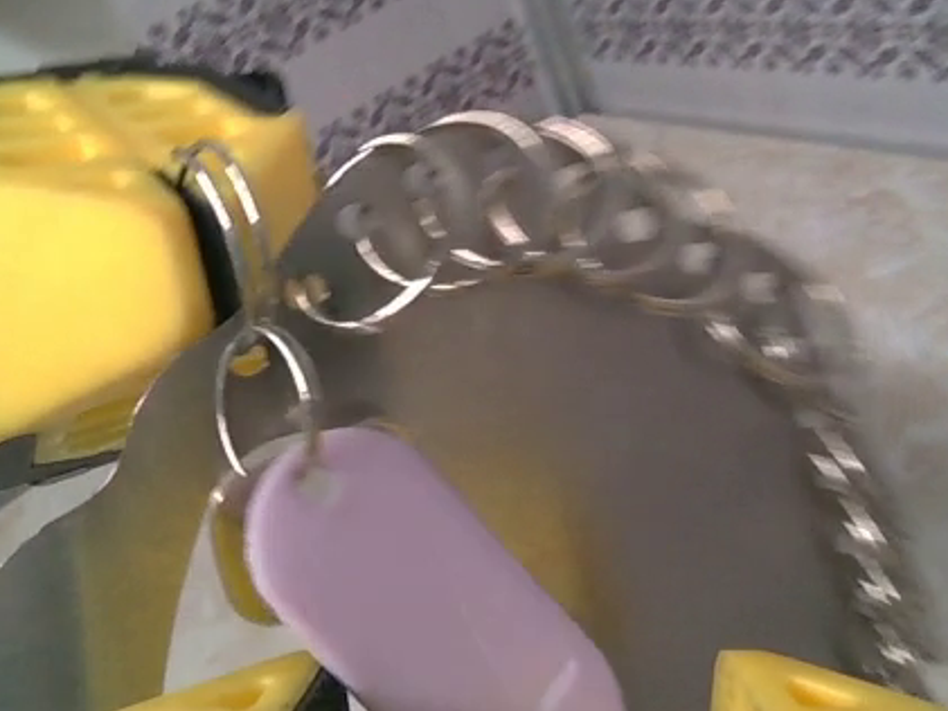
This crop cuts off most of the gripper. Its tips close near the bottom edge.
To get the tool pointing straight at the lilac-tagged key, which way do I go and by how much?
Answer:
left: 1.6 cm, up: 1.6 cm
